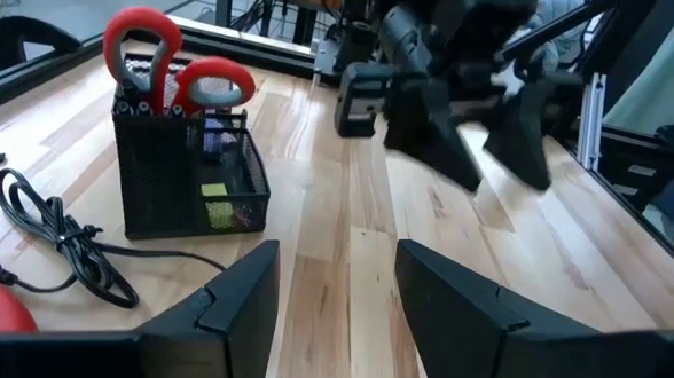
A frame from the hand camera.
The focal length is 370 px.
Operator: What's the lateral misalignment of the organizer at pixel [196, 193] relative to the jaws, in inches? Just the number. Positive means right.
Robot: -3.6
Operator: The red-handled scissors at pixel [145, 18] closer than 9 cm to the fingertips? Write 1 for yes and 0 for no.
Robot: 0
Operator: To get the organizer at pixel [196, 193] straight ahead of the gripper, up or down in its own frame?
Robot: down
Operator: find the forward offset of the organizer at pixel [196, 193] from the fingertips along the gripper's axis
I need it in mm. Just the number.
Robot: 150
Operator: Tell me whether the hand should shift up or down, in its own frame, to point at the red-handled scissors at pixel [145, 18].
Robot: up
